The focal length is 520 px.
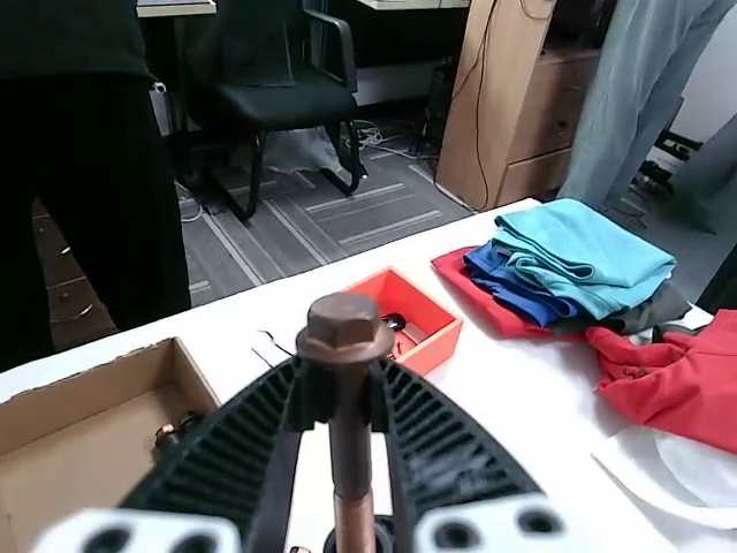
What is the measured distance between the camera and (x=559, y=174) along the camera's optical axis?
1.99 meters

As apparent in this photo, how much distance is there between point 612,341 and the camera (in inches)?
19.01

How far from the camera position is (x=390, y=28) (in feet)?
6.84

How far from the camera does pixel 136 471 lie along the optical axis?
0.39m

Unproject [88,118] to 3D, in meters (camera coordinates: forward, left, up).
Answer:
(0.709, 0.381, 0.213)

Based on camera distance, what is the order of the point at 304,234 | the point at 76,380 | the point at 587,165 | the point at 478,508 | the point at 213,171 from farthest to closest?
the point at 213,171 → the point at 304,234 → the point at 587,165 → the point at 76,380 → the point at 478,508

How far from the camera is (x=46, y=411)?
387mm

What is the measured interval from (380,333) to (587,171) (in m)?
1.54

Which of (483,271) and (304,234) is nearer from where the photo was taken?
(483,271)

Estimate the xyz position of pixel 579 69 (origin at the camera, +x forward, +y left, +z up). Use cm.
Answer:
(169.8, -68.7, 66.9)

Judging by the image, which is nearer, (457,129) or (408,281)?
(408,281)

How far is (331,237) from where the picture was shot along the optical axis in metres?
1.68

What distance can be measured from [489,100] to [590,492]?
153.4cm

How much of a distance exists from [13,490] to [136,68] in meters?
0.55

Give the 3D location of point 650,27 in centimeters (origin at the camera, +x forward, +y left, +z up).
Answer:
(127.5, -69.0, 60.8)

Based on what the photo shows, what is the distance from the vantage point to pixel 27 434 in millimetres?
388

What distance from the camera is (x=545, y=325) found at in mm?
520

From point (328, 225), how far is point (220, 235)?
1.143 feet

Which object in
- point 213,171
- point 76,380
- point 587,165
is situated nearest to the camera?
point 76,380

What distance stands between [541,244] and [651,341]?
0.15m

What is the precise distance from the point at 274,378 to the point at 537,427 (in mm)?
391

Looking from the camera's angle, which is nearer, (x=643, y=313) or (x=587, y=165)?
(x=643, y=313)

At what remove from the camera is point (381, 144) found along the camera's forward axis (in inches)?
86.88
